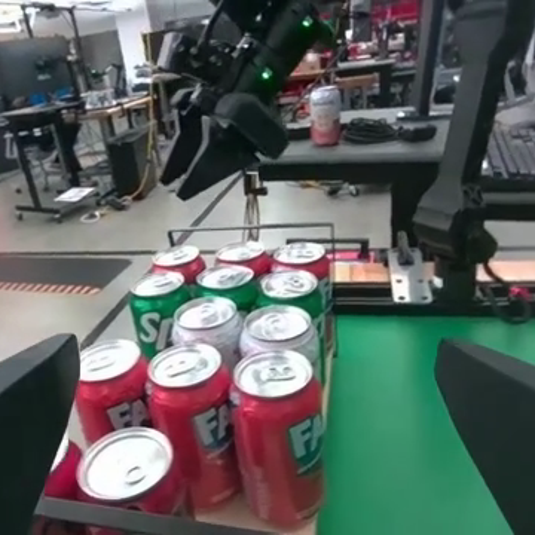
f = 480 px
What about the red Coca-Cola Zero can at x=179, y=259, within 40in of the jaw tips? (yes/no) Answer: yes
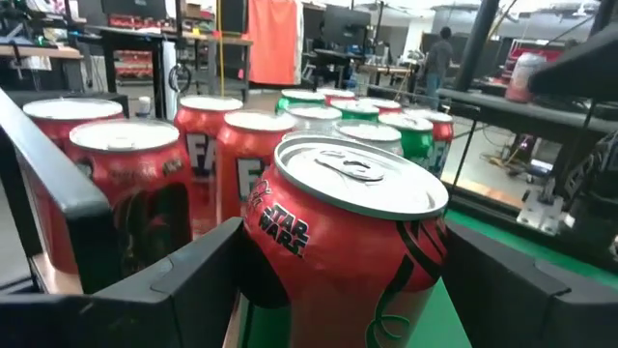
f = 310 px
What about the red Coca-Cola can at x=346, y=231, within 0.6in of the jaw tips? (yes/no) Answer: no
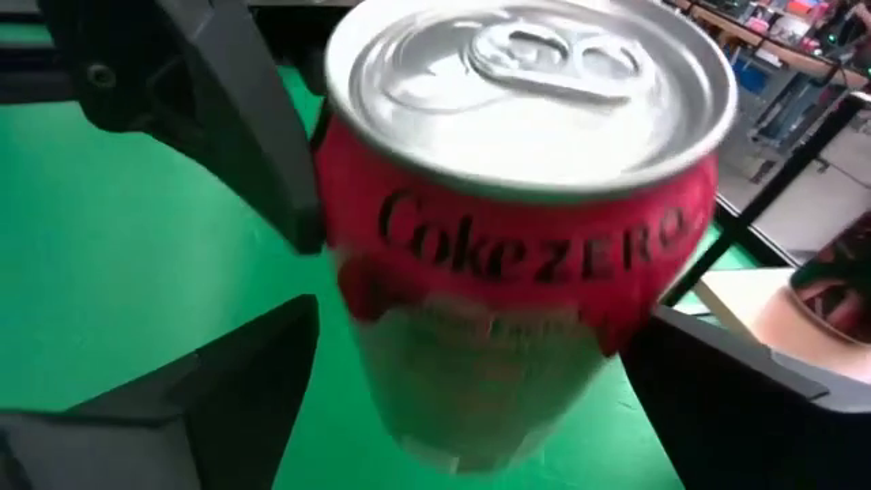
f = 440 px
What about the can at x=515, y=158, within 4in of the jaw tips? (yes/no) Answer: yes
